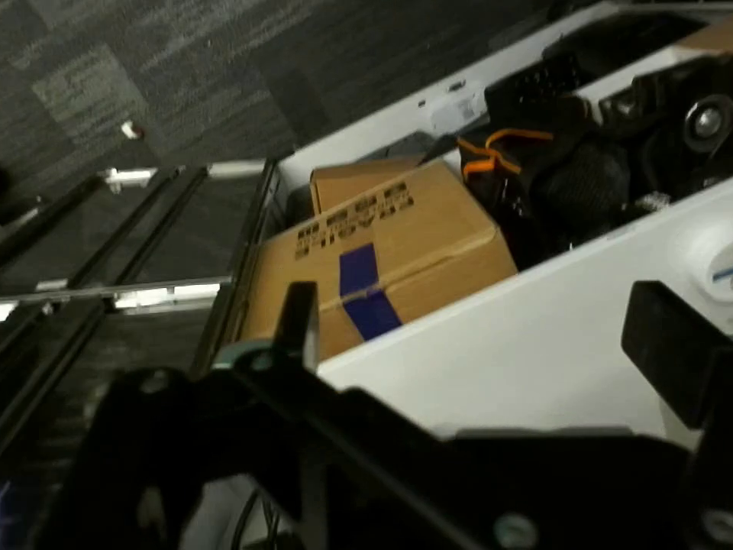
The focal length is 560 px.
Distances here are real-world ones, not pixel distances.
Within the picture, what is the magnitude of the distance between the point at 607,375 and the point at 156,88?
1.492 m

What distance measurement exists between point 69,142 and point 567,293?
1.605 meters

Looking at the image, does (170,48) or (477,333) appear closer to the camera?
(477,333)

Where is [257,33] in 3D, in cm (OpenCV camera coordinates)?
(-30.0, -66.8, 156.1)

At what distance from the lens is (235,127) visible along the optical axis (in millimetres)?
1662

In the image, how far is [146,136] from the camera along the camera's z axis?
165.6 cm

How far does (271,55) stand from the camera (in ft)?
5.204

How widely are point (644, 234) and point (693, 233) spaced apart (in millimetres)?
44

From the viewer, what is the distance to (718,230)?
0.463 m

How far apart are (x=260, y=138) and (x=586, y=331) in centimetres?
136.2

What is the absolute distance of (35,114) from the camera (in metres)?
1.605

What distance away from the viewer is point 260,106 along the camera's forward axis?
5.384ft

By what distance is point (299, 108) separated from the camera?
164.8 centimetres

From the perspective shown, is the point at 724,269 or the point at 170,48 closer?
the point at 724,269

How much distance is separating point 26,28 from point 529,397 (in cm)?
163.5

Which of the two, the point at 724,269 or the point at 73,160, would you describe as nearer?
the point at 724,269

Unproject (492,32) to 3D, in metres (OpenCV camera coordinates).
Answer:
(0.359, -0.689, 1.584)

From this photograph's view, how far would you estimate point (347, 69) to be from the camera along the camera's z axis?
1610 millimetres

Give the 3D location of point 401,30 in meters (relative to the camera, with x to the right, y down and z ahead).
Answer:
(0.098, -0.685, 1.574)

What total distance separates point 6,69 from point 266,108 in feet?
2.277

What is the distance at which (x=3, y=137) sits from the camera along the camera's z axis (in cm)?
162.5
